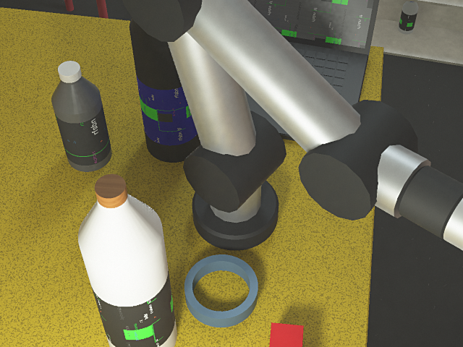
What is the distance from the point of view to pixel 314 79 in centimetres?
79.2

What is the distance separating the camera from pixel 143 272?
762 mm

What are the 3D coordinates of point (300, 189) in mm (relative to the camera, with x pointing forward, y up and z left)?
(1097, -24, -103)

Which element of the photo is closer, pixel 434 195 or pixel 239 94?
pixel 434 195

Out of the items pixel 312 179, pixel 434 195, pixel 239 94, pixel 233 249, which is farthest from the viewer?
pixel 233 249

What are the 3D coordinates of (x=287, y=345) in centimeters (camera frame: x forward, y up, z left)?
(89.3, -20.8, -6.8)

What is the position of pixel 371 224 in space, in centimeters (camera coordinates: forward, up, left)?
(105.6, -7.3, -20.0)

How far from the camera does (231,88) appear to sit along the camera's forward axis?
865mm

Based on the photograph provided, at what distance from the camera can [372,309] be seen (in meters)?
1.969

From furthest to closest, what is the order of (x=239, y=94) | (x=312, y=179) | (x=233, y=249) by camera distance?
(x=233, y=249), (x=239, y=94), (x=312, y=179)

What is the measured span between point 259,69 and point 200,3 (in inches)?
3.60

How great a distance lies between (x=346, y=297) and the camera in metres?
0.982

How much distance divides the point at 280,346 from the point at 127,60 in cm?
61.1

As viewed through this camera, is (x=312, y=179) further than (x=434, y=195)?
Yes

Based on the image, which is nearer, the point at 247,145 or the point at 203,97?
the point at 203,97

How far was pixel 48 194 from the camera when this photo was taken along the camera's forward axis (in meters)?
1.096

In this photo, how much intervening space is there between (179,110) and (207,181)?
149 mm

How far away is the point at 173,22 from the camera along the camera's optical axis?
2.536ft

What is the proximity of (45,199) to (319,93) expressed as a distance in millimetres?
492

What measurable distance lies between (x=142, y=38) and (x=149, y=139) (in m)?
0.201

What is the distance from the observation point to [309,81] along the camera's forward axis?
2.585ft

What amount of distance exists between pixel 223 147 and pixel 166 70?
15.0 cm

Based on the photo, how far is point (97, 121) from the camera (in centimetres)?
105.7
